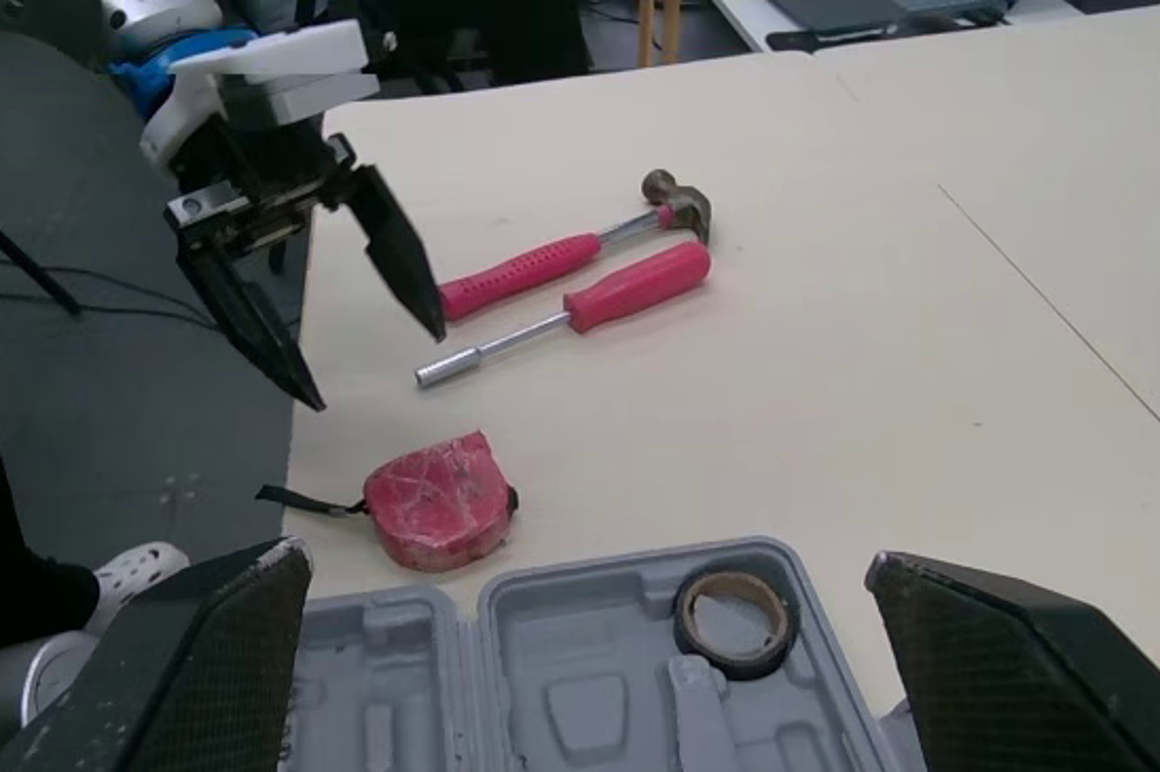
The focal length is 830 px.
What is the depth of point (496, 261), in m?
0.481
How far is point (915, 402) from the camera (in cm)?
37.4
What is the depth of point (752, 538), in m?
0.305
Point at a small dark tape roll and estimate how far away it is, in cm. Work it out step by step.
Position in the image: (746, 586)
Edge pixels: (681, 591), (786, 654)
Apparent span = √((786 - 681)² + (654 - 591)²) = 122 px
True span ≈ 4.2 cm
Depth = focal length × true span / apparent span = 830 × 4.2 / 122 = 28.6 cm
